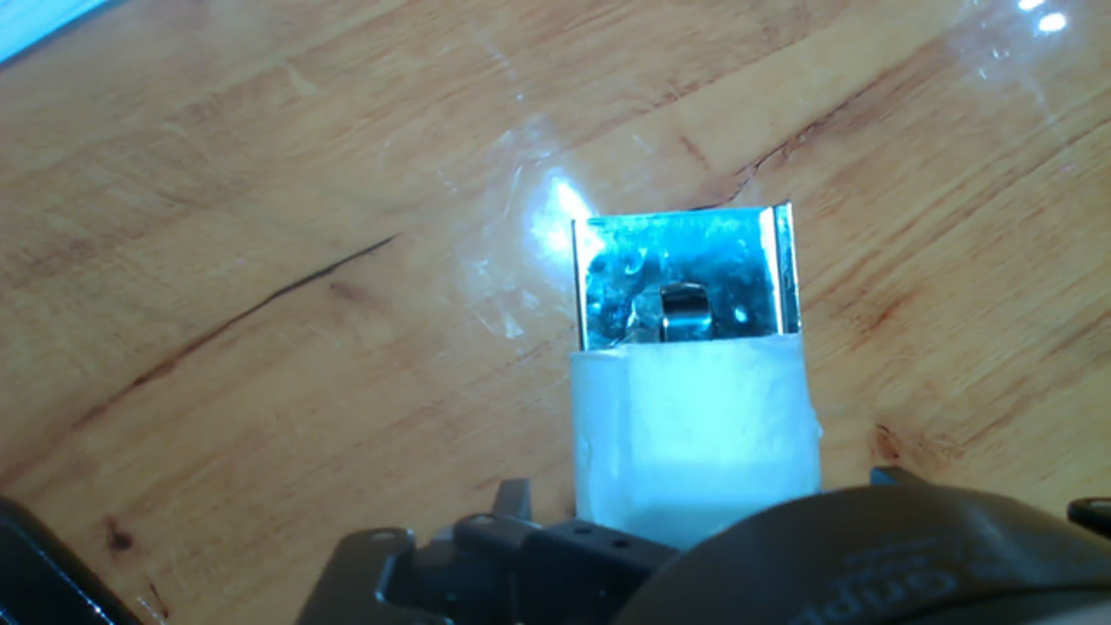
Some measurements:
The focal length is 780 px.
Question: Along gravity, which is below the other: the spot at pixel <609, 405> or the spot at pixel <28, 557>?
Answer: It's the spot at pixel <28, 557>.

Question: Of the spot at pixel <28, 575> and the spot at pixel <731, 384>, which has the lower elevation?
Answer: The spot at pixel <28, 575> is lower.

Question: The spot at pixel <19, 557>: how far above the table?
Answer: Its height is 1.9 cm.

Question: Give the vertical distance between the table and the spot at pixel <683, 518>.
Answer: It's 11.6 cm up.

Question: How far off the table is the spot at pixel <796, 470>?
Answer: It's 10.4 cm up.

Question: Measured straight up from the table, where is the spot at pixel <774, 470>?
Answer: Its height is 11.0 cm.

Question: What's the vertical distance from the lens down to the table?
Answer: It's 37.7 cm up.

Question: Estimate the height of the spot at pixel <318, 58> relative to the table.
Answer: Its height is 0.0 cm.

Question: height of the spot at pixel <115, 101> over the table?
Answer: It's 0.0 cm up.

